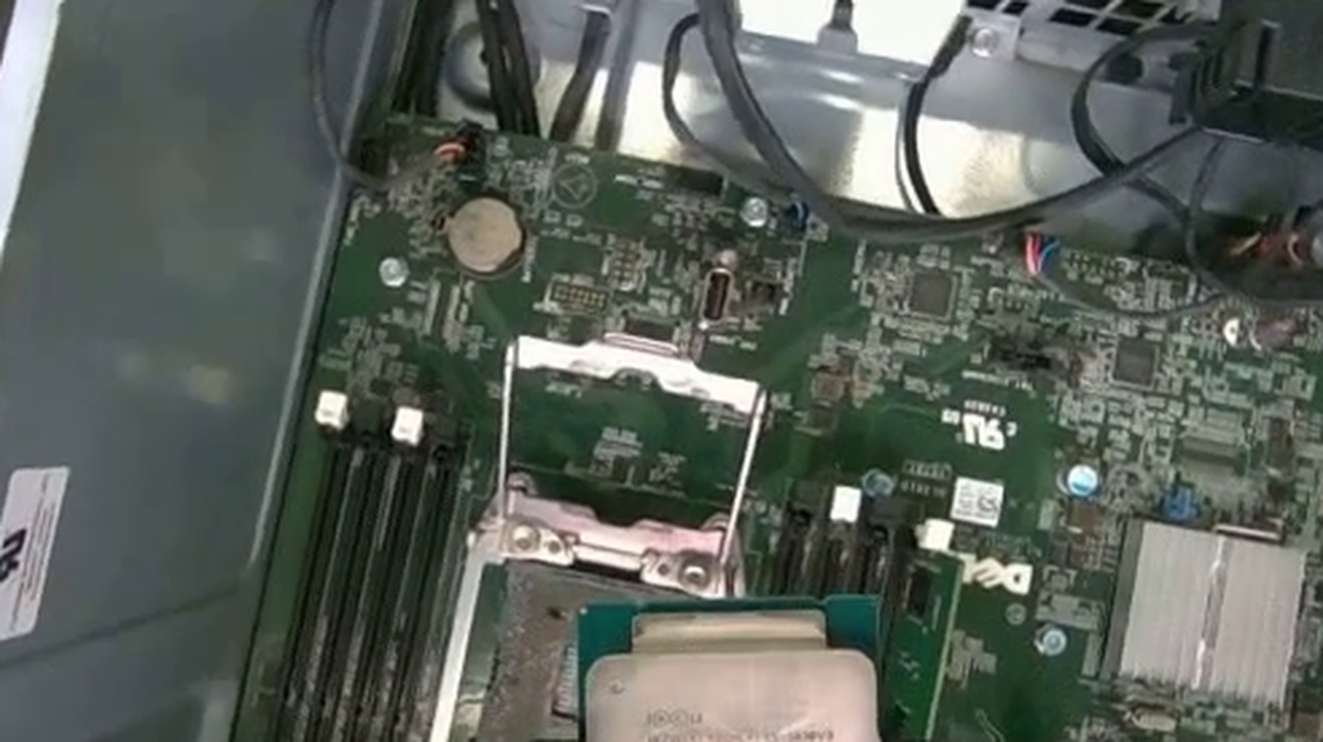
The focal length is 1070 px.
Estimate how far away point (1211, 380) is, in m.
0.290
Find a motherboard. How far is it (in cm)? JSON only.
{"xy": [1125, 530], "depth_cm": 28.7}
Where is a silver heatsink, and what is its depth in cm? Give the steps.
Pixel: (1208, 600)
Edges: (1119, 596), (1294, 629)
Apparent size = √((1294 − 1119)² + (629 − 596)²) = 178 px
True size ≈ 4.6 cm
Distance from the camera = focal length × true size ÷ apparent size = 1070 × 4.6 ÷ 178 = 27.7 cm
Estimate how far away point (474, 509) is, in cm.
29.0
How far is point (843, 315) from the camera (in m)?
0.293
